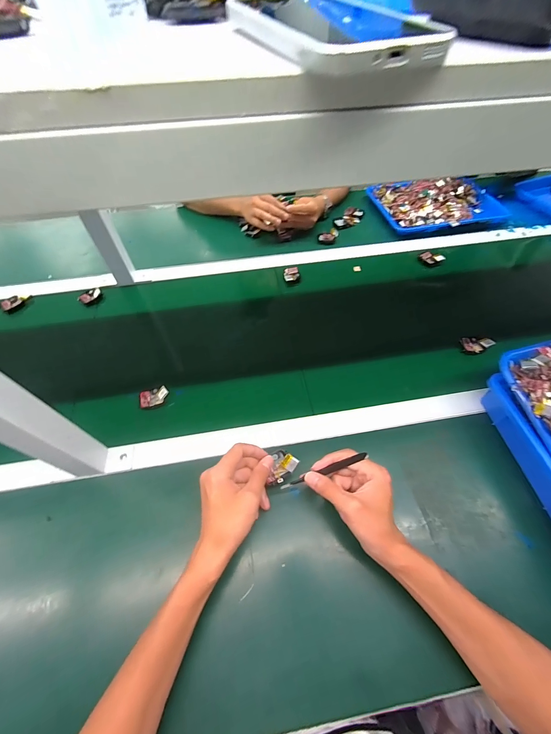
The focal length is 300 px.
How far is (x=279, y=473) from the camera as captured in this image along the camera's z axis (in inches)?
16.10

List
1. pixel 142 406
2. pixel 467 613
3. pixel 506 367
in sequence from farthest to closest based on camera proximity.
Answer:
pixel 142 406, pixel 506 367, pixel 467 613

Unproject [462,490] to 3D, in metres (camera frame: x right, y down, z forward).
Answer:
(0.274, 0.181, 0.434)

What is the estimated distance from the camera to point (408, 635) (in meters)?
0.33

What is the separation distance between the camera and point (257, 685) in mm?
321

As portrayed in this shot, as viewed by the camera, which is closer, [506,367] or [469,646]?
[469,646]

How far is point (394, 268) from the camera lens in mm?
726

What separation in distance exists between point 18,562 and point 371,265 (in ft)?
3.70

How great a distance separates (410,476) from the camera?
0.44 metres

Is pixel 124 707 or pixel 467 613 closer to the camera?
pixel 124 707

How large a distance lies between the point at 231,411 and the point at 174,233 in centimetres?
58.1

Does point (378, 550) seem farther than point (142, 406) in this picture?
No

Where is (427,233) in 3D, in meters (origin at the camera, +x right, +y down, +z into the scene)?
(0.400, -0.352, 0.781)

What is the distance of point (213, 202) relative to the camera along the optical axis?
80.6 centimetres

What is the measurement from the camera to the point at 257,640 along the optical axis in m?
0.34

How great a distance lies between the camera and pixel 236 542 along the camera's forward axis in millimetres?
335

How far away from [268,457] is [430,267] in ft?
2.02

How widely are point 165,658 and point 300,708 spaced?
15.2cm

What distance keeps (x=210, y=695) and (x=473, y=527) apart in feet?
1.22

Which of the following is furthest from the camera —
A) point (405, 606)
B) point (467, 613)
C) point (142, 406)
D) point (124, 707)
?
point (142, 406)

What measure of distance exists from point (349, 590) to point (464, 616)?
0.12 metres

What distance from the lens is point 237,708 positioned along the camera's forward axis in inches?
12.19

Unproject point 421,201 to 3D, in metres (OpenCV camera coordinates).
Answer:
(0.402, -0.456, 0.816)
